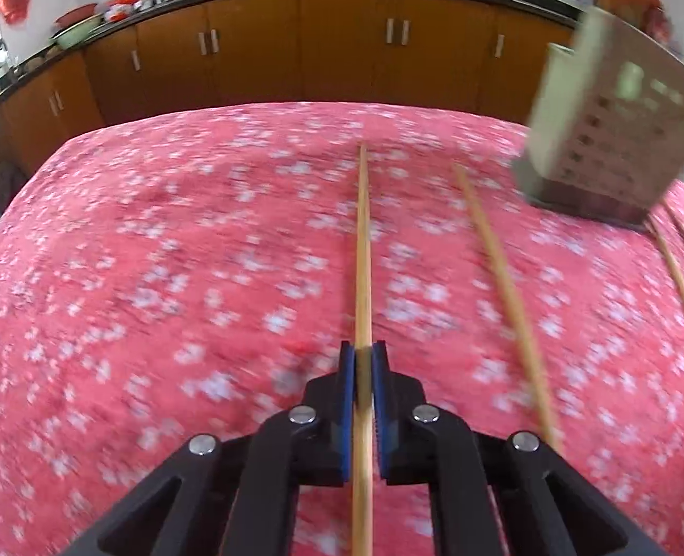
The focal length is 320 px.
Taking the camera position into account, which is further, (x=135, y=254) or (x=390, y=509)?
(x=135, y=254)

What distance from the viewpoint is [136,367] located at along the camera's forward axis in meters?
0.12

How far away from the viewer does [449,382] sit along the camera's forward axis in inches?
4.85

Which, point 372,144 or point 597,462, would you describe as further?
point 372,144

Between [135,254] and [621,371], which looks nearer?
[621,371]

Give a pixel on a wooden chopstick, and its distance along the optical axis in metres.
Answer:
(362, 245), 0.163 metres

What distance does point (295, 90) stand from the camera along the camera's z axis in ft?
3.96

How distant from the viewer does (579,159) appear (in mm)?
157

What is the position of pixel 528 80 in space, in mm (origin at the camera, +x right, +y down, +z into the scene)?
(788, -852, 1024)

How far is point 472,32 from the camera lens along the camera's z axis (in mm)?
915

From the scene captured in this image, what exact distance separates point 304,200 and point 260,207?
0.088ft

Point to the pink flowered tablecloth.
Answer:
(179, 272)

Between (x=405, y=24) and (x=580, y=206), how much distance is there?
3.883ft

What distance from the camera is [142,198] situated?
0.639 ft

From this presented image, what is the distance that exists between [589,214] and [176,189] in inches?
11.78

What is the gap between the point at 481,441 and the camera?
6.9cm

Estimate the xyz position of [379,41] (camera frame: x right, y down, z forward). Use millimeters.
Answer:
(130, -918, 1005)

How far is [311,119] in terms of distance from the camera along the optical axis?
0.832ft

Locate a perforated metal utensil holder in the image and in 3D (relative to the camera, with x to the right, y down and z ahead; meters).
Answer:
[612,123], at (0.162, -0.094, 0.127)

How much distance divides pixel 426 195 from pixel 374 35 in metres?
1.19
